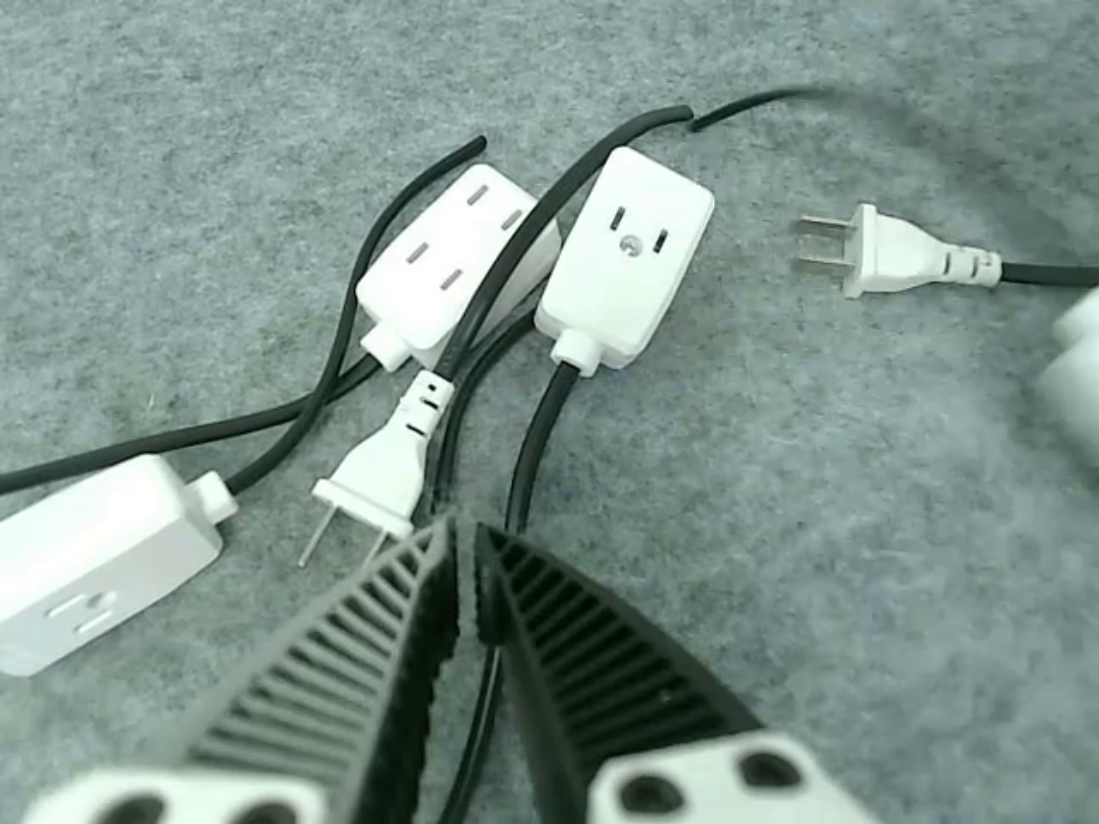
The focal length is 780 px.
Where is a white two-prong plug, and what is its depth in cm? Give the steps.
Position in the image: (886, 256)
Edges: (897, 218), (903, 291)
Span in pixels = sqrt((903 - 897)^2 + (291 - 218)^2) = 73 px
True span: about 1.8 cm
Depth = focal length * true span / span in pixels = 780 * 1.8 / 73 = 19.2 cm
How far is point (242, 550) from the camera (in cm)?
16.1
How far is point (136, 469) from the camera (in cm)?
14.9
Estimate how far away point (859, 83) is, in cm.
20.3
